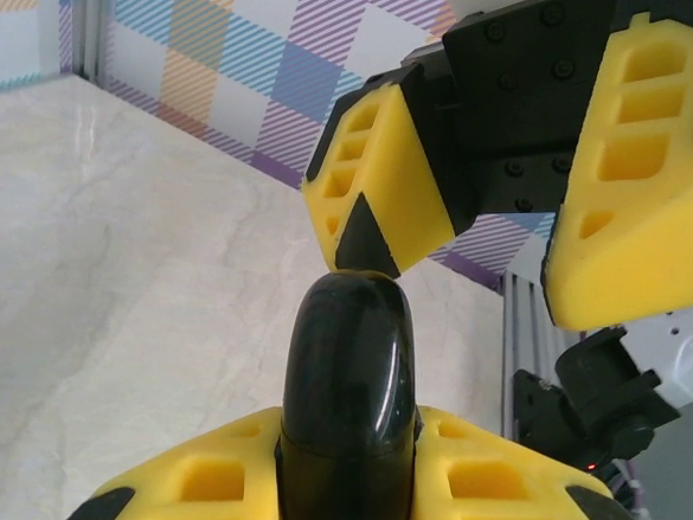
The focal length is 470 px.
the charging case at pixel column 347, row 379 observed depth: 2.5 in
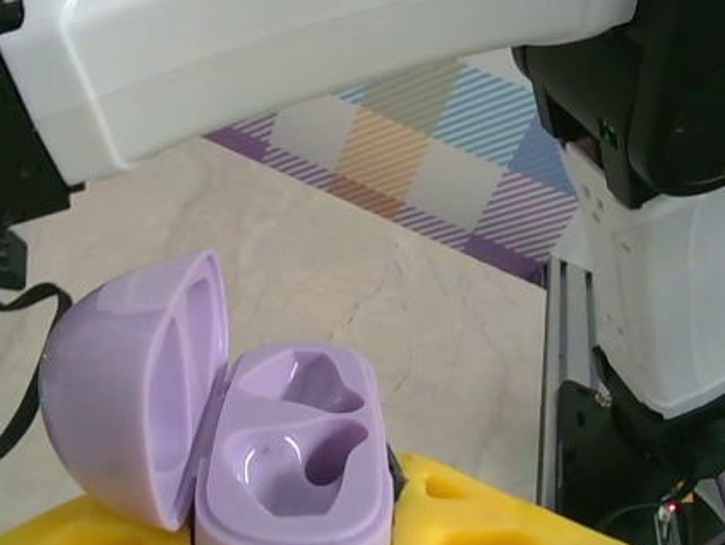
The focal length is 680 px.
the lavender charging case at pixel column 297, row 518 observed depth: 2.5 in
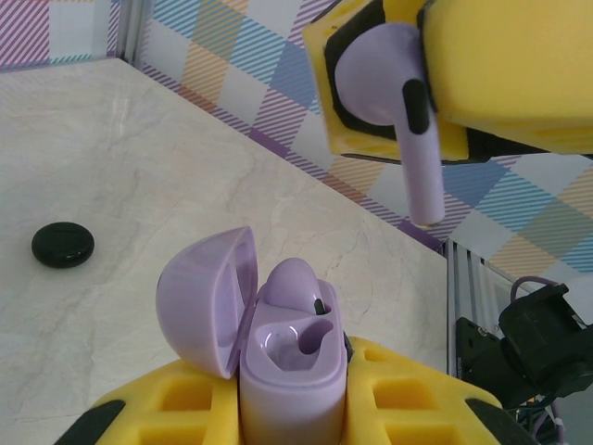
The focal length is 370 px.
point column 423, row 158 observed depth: 2.2 in
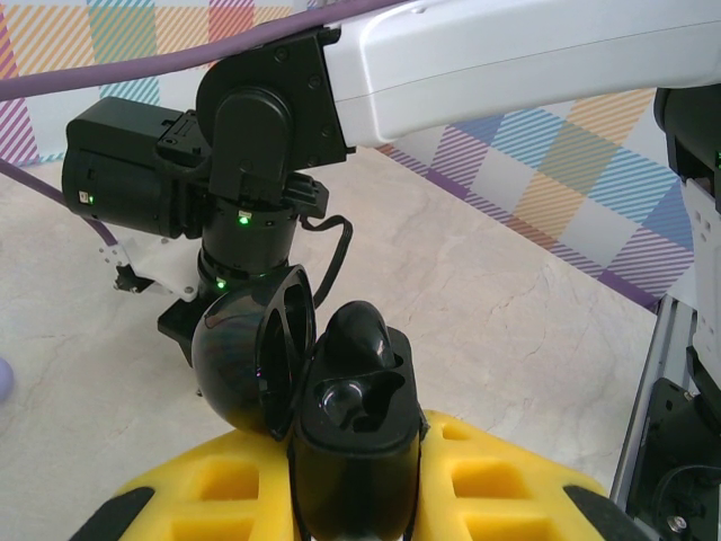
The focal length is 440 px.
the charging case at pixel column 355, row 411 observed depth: 3.0 in
